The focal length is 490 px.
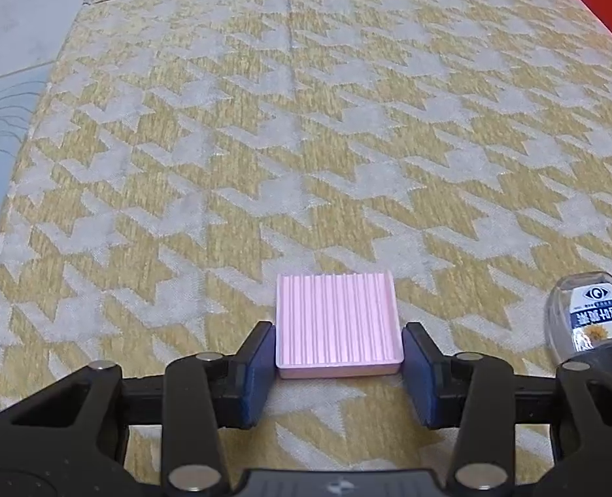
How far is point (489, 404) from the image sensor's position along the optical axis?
8.1 centimetres

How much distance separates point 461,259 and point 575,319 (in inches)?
2.17

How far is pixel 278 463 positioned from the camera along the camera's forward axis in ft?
0.495

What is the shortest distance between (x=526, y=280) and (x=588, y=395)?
0.386 ft

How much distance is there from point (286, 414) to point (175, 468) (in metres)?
0.100

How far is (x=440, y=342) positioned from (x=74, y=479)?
0.142m

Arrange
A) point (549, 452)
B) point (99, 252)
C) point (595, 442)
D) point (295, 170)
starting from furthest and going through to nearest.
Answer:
point (295, 170) → point (99, 252) → point (549, 452) → point (595, 442)

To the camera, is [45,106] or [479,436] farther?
[45,106]

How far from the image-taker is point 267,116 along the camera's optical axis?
253mm

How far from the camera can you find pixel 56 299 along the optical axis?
0.190 metres

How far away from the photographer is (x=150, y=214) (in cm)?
21.6

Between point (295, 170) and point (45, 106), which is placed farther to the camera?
point (45, 106)

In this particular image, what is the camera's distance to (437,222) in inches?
8.19

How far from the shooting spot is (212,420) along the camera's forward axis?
0.079m

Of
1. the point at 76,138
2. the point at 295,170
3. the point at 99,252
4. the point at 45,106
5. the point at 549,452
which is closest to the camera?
the point at 549,452

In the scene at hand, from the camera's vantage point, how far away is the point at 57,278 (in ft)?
0.643

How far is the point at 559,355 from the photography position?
6.33 inches

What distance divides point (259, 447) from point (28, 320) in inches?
4.39

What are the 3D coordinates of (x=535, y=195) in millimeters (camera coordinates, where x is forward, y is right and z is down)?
(215, 110, -24)

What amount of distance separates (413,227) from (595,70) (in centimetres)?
20.7

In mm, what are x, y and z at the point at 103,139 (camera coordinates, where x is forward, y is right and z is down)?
(248, -112, -58)

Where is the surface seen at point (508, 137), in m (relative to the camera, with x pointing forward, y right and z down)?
(0.240, 0.108, -0.059)

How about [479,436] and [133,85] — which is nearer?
[479,436]
